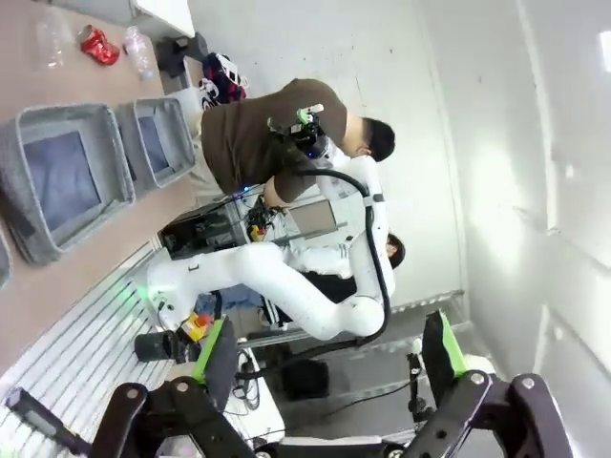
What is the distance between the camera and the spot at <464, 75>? The camera is 256.5cm from the spot at <464, 75>.
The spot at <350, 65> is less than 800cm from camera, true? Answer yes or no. Yes
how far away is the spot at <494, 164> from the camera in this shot Estimated at 251.3cm.
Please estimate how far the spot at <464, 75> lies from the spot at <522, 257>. Straight line: 159.6cm.
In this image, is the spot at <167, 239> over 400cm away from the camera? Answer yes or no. No
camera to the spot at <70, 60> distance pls Around 54.2cm.
